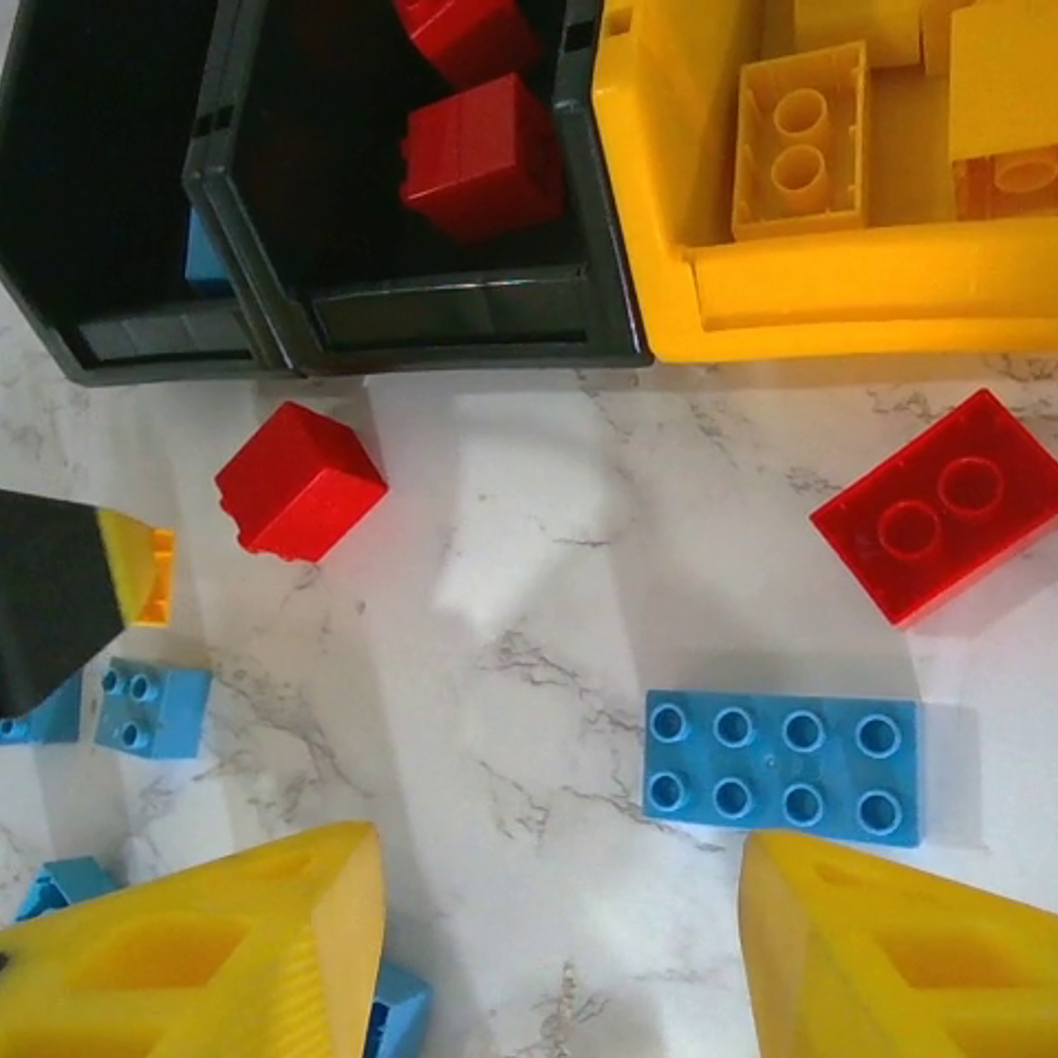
[request] I need the width of the red four-stud lego located at 948,503.
(A) 33 millimetres
(B) 65 millimetres
(C) 126 millimetres
[reply] (A) 33 millimetres
[request] Guess the length of the red four-stud lego located at 948,503.
(A) 47 millimetres
(B) 414 millimetres
(C) 201 millimetres
(D) 98 millimetres
[reply] (A) 47 millimetres
[request] Please report the distance between the lens and the blue eight-stud lego located at 783,763.
(A) 49 millimetres
(B) 98 millimetres
(C) 400 millimetres
(D) 198 millimetres
[reply] (D) 198 millimetres
